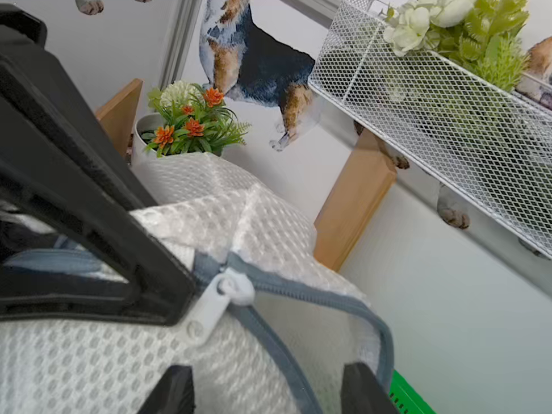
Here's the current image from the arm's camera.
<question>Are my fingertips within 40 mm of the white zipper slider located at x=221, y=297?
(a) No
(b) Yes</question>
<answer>(b)</answer>
